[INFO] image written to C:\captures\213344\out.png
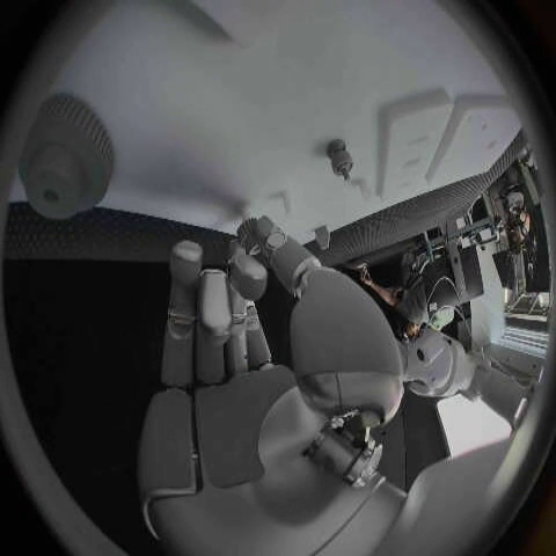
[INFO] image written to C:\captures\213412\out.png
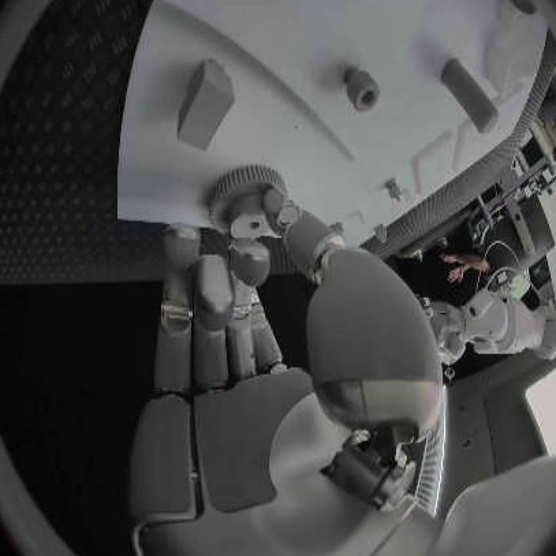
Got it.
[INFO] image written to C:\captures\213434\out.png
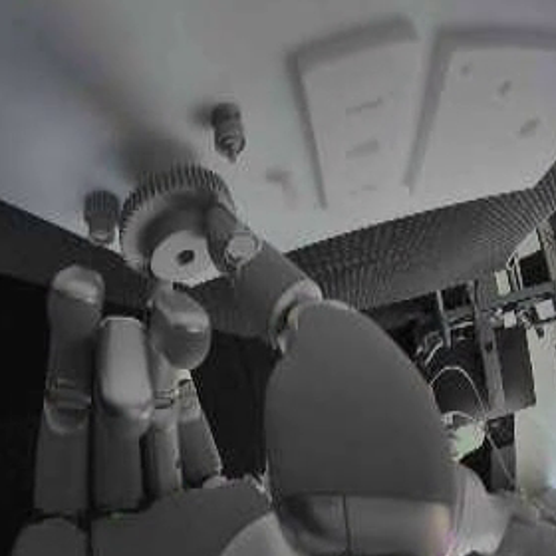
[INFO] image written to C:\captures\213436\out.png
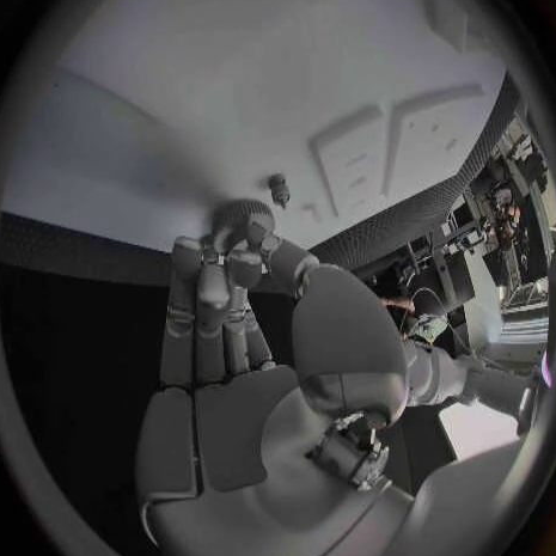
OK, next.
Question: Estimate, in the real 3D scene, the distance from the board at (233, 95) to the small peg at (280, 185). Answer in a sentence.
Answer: As the crow flies, the board at (233, 95) to the small peg at (280, 185) is 6.0 cm.

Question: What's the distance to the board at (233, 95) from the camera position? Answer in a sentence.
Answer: The camera sees the board at (233, 95) at a depth of 5.5 cm.

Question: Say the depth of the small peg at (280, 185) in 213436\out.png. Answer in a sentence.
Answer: Along the camera's viewing axis, the small peg at (280, 185) in 213436\out.png is 10.9 cm out.

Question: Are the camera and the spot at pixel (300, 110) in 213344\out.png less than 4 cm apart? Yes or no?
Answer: no

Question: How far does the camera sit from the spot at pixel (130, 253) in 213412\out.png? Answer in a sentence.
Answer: The spot at pixel (130, 253) in 213412\out.png appears at a camera distance of 14.3 cm.

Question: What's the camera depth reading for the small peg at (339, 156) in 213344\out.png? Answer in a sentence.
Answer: The range from the camera to the small peg at (339, 156) in 213344\out.png is 8.1 cm.

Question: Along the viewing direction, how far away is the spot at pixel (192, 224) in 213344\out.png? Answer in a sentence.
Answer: The spot at pixel (192, 224) in 213344\out.png lies at roughly 13.3 cm from the camera.

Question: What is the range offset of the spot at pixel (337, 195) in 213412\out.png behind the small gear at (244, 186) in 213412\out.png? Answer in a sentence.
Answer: The front-to-back separation from the small gear at (244, 186) in 213412\out.png back to the spot at pixel (337, 195) in 213412\out.png is 6.5 cm.

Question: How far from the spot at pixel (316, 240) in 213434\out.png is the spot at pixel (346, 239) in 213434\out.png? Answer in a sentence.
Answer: The Euclidean distance from the spot at pixel (346, 239) in 213434\out.png to the spot at pixel (316, 240) in 213434\out.png measures 3.7 cm.

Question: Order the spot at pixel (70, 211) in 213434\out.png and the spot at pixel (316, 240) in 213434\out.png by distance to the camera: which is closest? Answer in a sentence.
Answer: For the spot at pixel (70, 211) in 213434\out.png versus the spot at pixel (316, 240) in 213434\out.png, closer to the camera is the spot at pixel (70, 211) in 213434\out.png.

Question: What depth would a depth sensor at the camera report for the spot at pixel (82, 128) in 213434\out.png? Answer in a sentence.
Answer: The distance from the camera to the spot at pixel (82, 128) in 213434\out.png is 9.4 cm.

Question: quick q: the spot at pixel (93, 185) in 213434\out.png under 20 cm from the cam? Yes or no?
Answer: yes

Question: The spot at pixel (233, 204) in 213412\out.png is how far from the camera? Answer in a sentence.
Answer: From the lens, the spot at pixel (233, 204) in 213412\out.png is about 12.2 cm away.

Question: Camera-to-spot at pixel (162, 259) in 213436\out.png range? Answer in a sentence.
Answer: The distance between the camera and the spot at pixel (162, 259) in 213436\out.png comes out to 16.2 cm.

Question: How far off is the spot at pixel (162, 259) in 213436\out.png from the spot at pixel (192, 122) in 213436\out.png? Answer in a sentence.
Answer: The spot at pixel (192, 122) in 213436\out.png and the spot at pixel (162, 259) in 213436\out.png sit about 14.5 cm from each other.

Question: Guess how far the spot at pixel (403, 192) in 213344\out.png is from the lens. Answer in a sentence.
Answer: The z-distance from the camera to the spot at pixel (403, 192) in 213344\out.png is 15.3 cm.

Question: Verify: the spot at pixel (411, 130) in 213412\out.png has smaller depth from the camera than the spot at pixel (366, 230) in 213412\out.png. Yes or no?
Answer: yes

